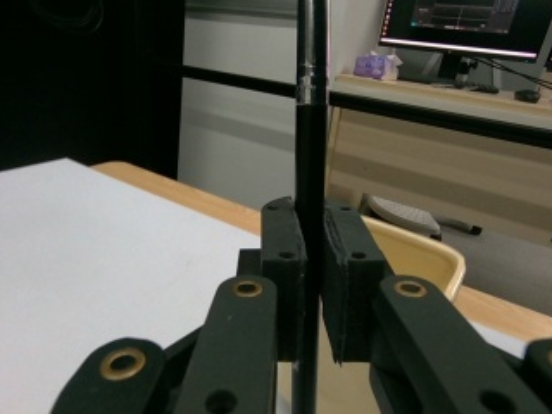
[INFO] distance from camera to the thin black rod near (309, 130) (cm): 8.7
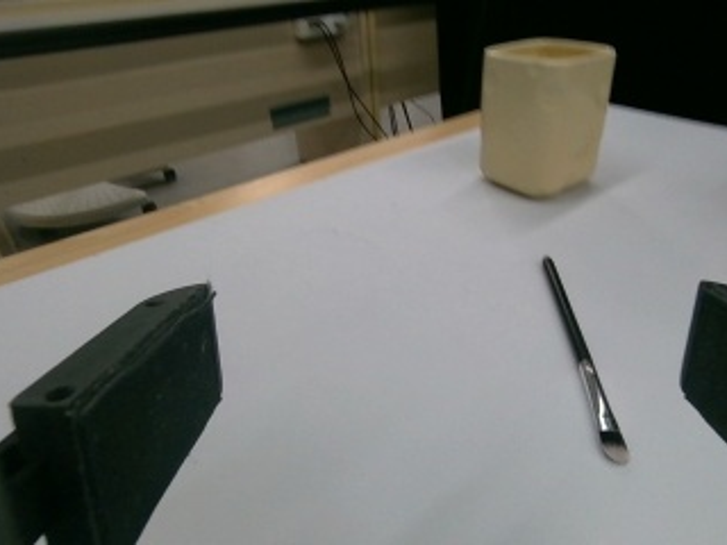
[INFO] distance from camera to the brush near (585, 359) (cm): 24.1
